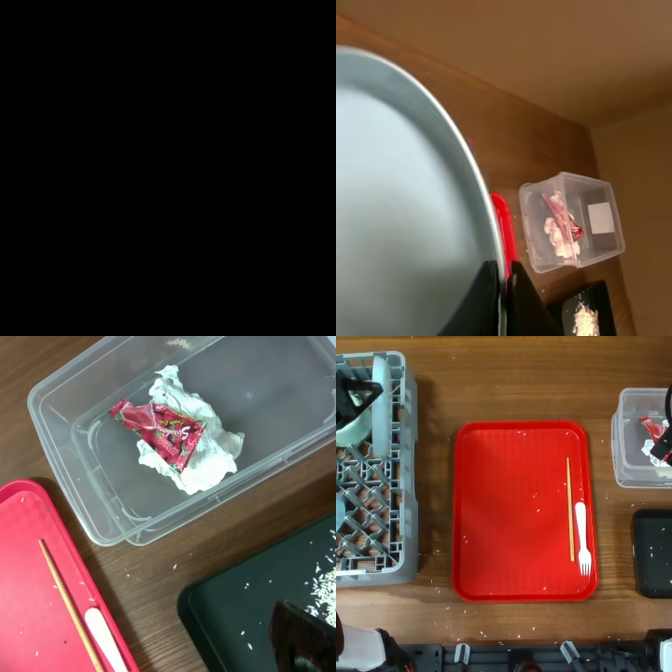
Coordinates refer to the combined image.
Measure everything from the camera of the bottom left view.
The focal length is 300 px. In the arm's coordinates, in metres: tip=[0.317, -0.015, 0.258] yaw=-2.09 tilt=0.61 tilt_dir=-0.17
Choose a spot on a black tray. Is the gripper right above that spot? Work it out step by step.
Black tray: pixel (249, 607)
Spot straight below the gripper: (178, 565)
Gap right in the picture: about 0.075 m
Gap up in the picture: about -0.043 m
Picture right, in the arm's axes = (cos(yaw), sin(yaw)) = (cos(-2.09), sin(-2.09)) = (-0.496, -0.868)
Picture up, in the arm's axes = (-sin(yaw), cos(yaw)) = (0.868, -0.496)
Move = gap right * picture right + gap up * picture up = 0.075 * (-0.496, -0.868) + (-0.043) * (0.868, -0.496) = (-0.075, -0.044) m
Target = tip + move = (0.317, -0.015) + (-0.075, -0.044) = (0.242, -0.059) m
Distance to move = sqrt((-0.075)^2 + (-0.044)^2) = 0.087 m
Lined up (within 0.02 m)? 0.087 >= 0.02, so no
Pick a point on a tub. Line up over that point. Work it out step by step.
Tub: pixel (99, 513)
Spot straight below the gripper: (178, 565)
Gap right in the picture: about -0.077 m
Gap up in the picture: about 0.055 m
Picture right, in the arm's axes = (cos(yaw), sin(yaw)) = (cos(-2.09), sin(-2.09)) = (-0.496, -0.868)
Picture up, in the arm's axes = (-sin(yaw), cos(yaw)) = (0.868, -0.496)
Move = gap right * picture right + gap up * picture up = -0.077 * (-0.496, -0.868) + 0.055 * (0.868, -0.496) = (0.086, 0.040) m
Target = tip + move = (0.317, -0.015) + (0.086, 0.040) = (0.403, 0.025) m
Distance to move = sqrt(0.086^2 + 0.040^2) = 0.095 m
Lined up before moving (within 0.02 m)? 0.095 >= 0.02, so no
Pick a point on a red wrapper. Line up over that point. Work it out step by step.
Red wrapper: pixel (161, 429)
Spot straight below the gripper: (178, 565)
Gap right in the picture: about -0.013 m
Gap up in the picture: about 0.150 m
Picture right, in the arm's axes = (cos(yaw), sin(yaw)) = (cos(-2.09), sin(-2.09)) = (-0.496, -0.868)
Picture up, in the arm's axes = (-sin(yaw), cos(yaw)) = (0.868, -0.496)
Move = gap right * picture right + gap up * picture up = -0.013 * (-0.496, -0.868) + 0.150 * (0.868, -0.496) = (0.137, -0.063) m
Target = tip + move = (0.317, -0.015) + (0.137, -0.063) = (0.454, -0.078) m
Distance to move = sqrt(0.137^2 + (-0.063)^2) = 0.151 m
Lined up before moving (within 0.02 m)? 0.151 >= 0.02, so no
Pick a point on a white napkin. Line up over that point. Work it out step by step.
White napkin: pixel (207, 462)
Spot straight below the gripper: (178, 565)
Gap right in the picture: about 0.034 m
Gap up in the picture: about 0.109 m
Picture right, in the arm's axes = (cos(yaw), sin(yaw)) = (cos(-2.09), sin(-2.09)) = (-0.496, -0.868)
Picture up, in the arm's axes = (-sin(yaw), cos(yaw)) = (0.868, -0.496)
Move = gap right * picture right + gap up * picture up = 0.034 * (-0.496, -0.868) + 0.109 * (0.868, -0.496) = (0.078, -0.084) m
Target = tip + move = (0.317, -0.015) + (0.078, -0.084) = (0.395, -0.099) m
Distance to move = sqrt(0.078^2 + (-0.084)^2) = 0.115 m
Lined up before moving (within 0.02 m)? 0.115 >= 0.02, so no
